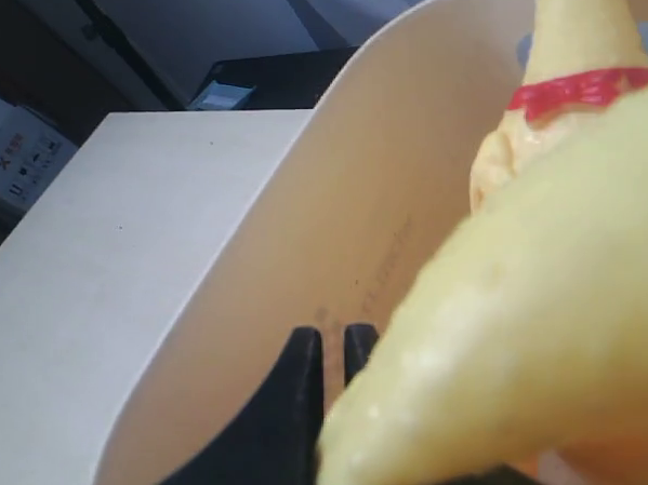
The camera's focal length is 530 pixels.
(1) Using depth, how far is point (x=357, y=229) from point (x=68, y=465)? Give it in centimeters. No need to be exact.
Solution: around 29cm
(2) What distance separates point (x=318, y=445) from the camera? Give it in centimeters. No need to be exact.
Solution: around 7cm
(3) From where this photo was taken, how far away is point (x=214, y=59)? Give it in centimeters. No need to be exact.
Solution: around 117cm
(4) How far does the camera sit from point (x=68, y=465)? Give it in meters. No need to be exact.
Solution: around 0.38m
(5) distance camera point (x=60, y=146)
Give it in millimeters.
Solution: around 1531mm
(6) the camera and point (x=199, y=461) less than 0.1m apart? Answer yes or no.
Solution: yes
